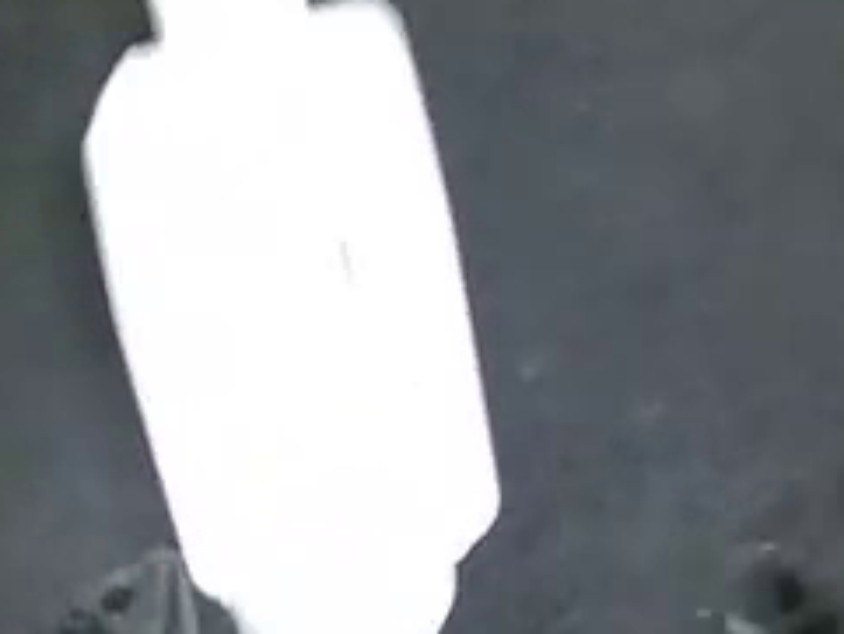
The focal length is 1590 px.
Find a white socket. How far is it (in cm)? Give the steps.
Pixel: (292, 373)
Endpoints: (144, 428), (475, 352)
Apparent size = √((475 − 144)² + (428 − 352)²) = 340 px
Actual size ≈ 3.0 cm
Depth = focal length × actual size ÷ apparent size = 1590 × 3.0 ÷ 340 = 14.0 cm
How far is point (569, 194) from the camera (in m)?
0.155
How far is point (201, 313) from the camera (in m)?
0.136
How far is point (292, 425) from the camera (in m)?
0.132
